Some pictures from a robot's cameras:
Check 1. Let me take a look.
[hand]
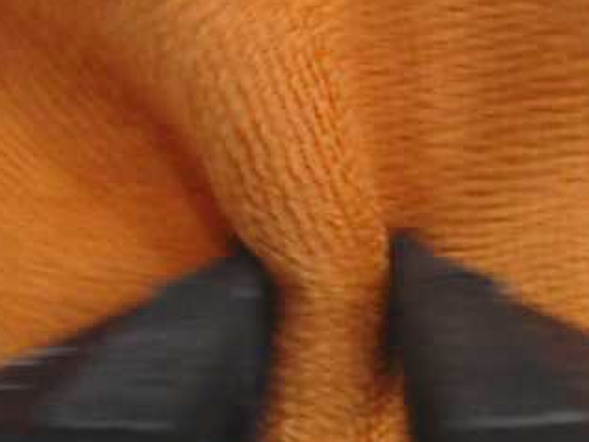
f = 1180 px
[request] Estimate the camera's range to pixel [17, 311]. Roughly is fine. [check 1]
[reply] around 15 cm
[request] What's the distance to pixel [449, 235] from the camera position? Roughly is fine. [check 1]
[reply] around 15 cm
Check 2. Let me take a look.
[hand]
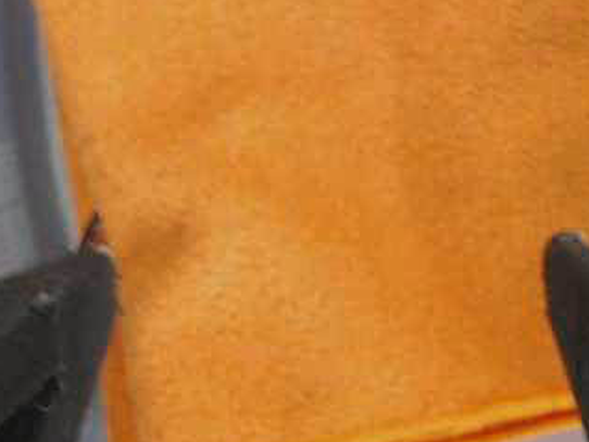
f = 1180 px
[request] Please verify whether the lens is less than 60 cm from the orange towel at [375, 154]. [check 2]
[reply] yes
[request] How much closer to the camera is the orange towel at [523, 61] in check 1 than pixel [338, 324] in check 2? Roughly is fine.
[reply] 12 cm
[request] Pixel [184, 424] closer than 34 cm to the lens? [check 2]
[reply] yes
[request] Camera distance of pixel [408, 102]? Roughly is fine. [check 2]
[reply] around 27 cm
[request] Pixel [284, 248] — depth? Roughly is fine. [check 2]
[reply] around 27 cm
